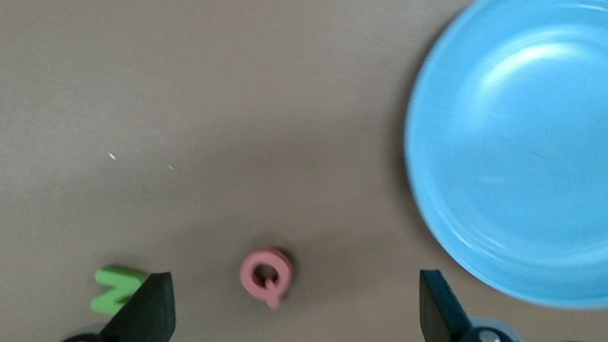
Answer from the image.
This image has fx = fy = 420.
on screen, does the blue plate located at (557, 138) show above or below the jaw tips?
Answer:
above
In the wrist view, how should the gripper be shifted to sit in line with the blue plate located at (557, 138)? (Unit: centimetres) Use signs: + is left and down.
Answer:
[-15.6, -4.2]
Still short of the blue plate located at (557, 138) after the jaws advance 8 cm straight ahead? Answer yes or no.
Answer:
yes
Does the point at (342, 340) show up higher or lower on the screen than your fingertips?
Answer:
lower
